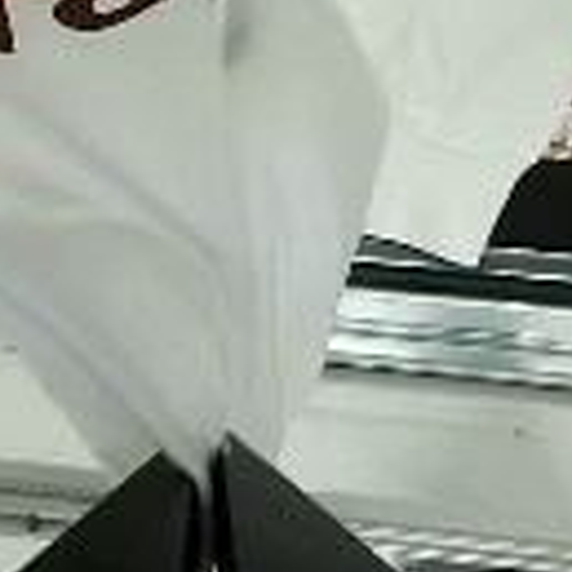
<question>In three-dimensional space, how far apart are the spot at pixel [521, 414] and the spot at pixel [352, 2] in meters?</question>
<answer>0.196</answer>
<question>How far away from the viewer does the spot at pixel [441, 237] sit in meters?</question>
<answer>0.436</answer>
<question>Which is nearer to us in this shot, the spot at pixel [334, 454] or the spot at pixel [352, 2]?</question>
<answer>spot at pixel [352, 2]</answer>
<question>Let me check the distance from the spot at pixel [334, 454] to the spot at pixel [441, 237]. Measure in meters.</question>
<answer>0.115</answer>
